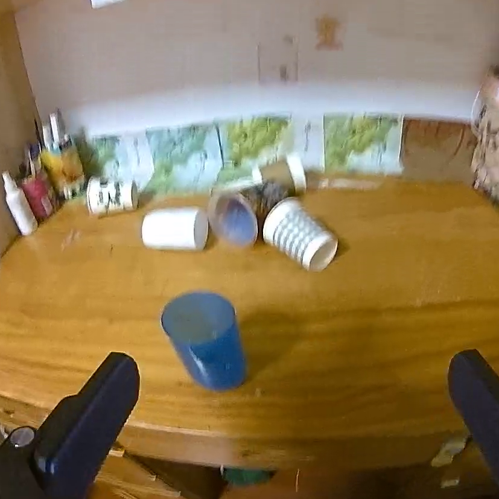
Question: Is the blue cup at (200, 327) small enough across to fit a 4 inches opening?
Answer: yes

Question: Find the depth of the blue cup at (200, 327).
Answer: 12.2 inches

